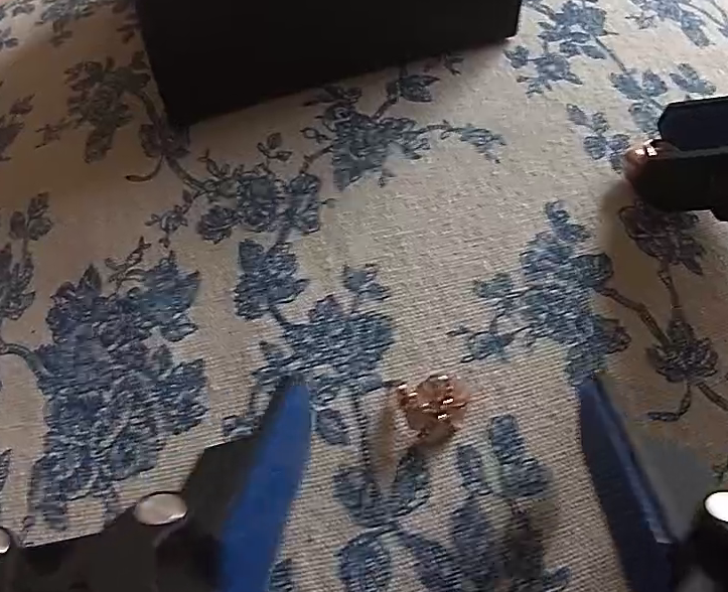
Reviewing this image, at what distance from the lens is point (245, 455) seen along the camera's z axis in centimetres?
9.5

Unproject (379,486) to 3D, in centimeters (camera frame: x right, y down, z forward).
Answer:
(0.2, 4.0, 12.6)

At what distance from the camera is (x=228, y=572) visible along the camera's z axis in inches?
2.98

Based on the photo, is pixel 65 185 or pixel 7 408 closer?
pixel 7 408

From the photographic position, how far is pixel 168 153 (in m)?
0.184

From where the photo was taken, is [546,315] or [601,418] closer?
[601,418]

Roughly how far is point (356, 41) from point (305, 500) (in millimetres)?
138

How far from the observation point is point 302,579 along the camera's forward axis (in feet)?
0.382

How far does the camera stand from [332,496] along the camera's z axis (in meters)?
0.126

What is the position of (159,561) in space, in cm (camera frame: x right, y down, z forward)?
(-2.7, 3.5, 7.2)

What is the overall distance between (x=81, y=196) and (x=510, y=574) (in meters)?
0.157

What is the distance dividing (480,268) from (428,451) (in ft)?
0.164

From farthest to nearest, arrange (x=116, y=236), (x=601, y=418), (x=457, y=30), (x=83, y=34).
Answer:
1. (x=83, y=34)
2. (x=457, y=30)
3. (x=116, y=236)
4. (x=601, y=418)

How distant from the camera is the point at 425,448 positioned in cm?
13.0

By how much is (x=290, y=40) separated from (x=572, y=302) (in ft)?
0.370

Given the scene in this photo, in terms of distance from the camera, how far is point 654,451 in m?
0.085

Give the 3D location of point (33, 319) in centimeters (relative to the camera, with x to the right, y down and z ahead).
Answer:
(-9.1, 0.8, 15.3)

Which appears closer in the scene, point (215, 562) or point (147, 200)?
point (215, 562)

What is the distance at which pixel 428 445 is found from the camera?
0.429 ft

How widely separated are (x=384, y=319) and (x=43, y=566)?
0.096 m

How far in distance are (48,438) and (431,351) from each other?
3.77 inches

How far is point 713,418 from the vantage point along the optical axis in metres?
0.127

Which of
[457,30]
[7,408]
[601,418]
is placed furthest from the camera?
[457,30]
